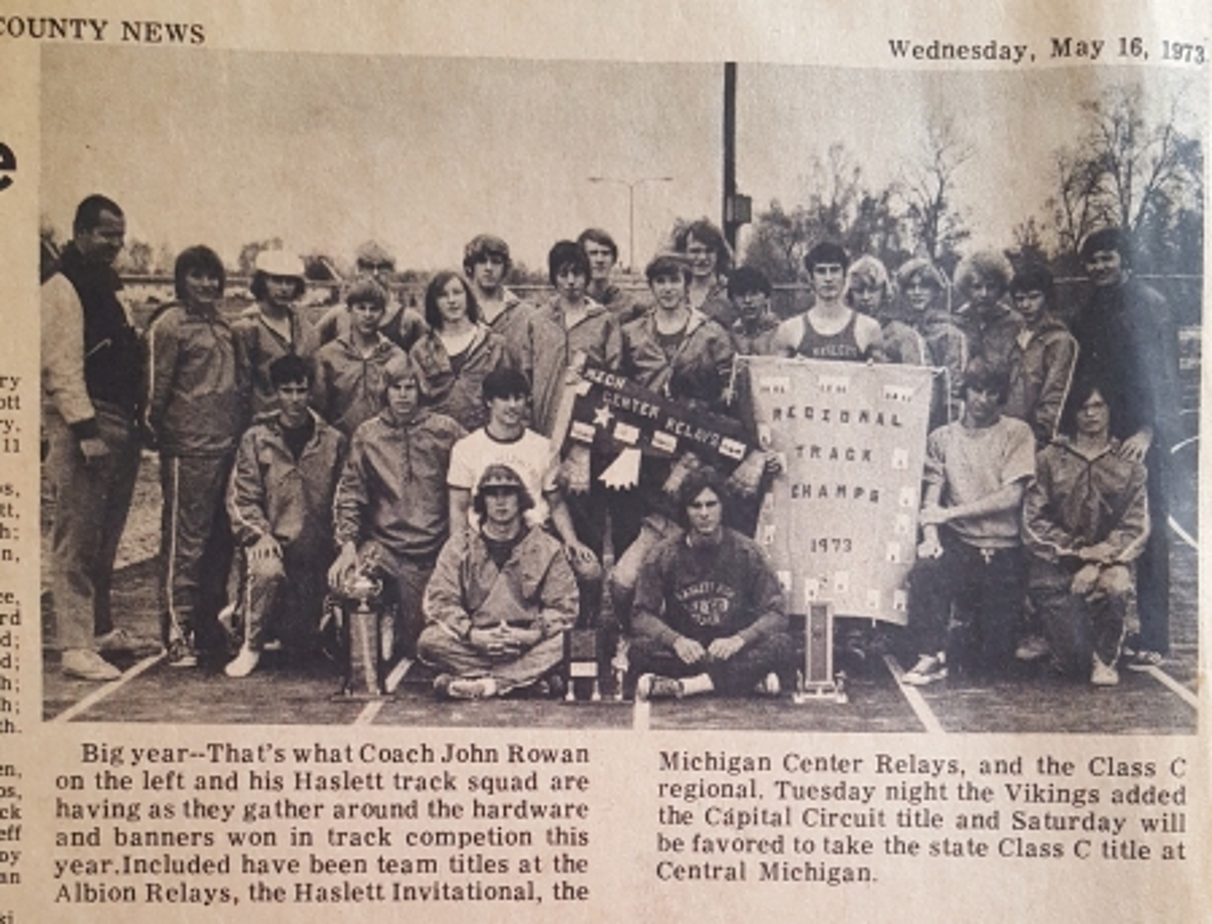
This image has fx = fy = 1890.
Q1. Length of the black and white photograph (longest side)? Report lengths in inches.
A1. 6.1

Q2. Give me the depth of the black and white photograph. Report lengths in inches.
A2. 10.1

